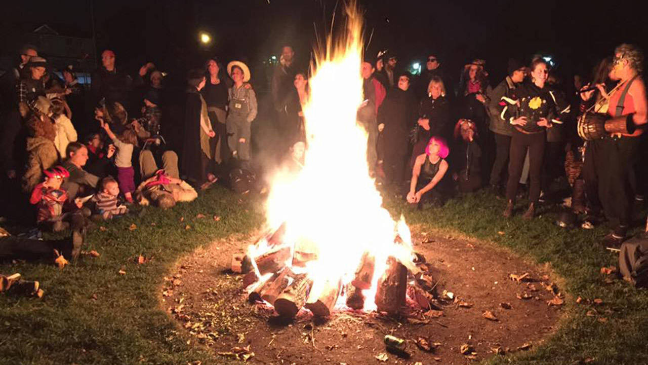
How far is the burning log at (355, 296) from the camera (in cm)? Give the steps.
Endpoints: (354, 286), (354, 309)
True span: about 30.5 cm
Span in the image = 309 - 286 = 23 px
Focal length: about 500 px
Distance = focal length * true span / span in the image = 500 * 30.5 / 23 = 663.0 cm
